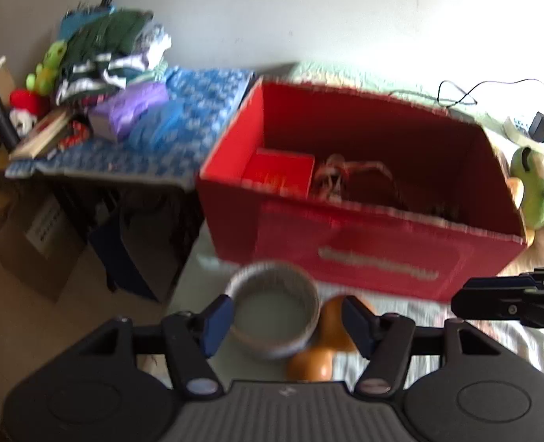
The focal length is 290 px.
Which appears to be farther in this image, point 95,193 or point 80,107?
point 95,193

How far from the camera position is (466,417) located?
0.041 metres

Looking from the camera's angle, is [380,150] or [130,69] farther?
[130,69]

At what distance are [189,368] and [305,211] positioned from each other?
167 mm

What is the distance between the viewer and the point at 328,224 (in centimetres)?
22.7

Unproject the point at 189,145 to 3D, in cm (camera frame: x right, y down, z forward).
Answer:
(-14.5, -13.3, 49.0)

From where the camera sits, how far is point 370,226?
216 mm

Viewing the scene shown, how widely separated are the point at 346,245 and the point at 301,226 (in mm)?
42

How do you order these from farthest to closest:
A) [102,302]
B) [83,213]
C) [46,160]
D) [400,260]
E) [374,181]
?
1. [102,302]
2. [83,213]
3. [46,160]
4. [374,181]
5. [400,260]

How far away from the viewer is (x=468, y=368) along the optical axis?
0.055 meters

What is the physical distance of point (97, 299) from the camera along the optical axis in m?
1.098

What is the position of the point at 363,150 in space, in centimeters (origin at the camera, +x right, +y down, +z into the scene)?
(12.5, -9.8, 38.5)

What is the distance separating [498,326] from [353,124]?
0.319 m

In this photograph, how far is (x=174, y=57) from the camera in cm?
76.4

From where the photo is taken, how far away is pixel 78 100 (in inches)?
21.07

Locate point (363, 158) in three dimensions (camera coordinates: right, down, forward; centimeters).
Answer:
(12.9, -9.0, 39.4)

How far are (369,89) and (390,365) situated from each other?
66.0 centimetres

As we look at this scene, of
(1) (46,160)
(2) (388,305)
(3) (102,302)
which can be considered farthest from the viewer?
(3) (102,302)

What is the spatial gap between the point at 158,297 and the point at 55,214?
0.610 meters

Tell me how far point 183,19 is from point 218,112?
1.320ft

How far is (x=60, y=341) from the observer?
3.200 feet

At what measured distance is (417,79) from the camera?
2.121 feet

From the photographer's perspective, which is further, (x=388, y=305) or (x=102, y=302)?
(x=102, y=302)
